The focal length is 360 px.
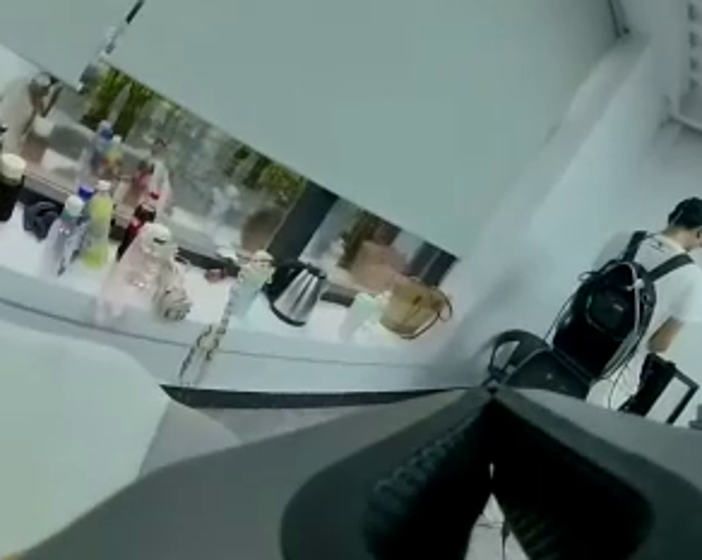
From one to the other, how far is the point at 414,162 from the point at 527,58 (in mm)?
701

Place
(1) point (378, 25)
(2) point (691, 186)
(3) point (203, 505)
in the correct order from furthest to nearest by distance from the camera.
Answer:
(2) point (691, 186) → (1) point (378, 25) → (3) point (203, 505)

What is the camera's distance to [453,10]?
1.009 m

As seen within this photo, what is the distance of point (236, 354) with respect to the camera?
1.231 metres

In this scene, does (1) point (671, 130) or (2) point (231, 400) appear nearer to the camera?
(2) point (231, 400)

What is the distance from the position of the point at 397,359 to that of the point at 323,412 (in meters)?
0.410

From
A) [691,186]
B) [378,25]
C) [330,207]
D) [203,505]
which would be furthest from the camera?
[691,186]

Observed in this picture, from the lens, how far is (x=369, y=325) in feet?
5.333

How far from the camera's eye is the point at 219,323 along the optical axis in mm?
1137

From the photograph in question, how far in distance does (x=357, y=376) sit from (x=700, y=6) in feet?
8.911

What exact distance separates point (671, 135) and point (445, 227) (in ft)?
7.377

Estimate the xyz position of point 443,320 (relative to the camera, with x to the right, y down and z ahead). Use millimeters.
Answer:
(470, 223, 1883)

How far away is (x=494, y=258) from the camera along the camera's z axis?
1.732 meters

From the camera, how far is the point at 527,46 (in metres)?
1.205

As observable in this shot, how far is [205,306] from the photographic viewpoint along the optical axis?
3.776 feet

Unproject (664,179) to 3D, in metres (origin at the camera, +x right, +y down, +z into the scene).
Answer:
(2.330, -0.721, 1.971)

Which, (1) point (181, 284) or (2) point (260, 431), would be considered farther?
(2) point (260, 431)

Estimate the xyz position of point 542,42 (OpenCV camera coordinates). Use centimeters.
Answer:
(77.1, -105.0, 121.3)

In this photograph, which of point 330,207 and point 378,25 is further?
point 330,207

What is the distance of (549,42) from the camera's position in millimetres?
1226

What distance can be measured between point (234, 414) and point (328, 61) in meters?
1.262

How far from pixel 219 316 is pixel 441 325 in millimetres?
1130

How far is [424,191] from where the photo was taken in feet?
4.723
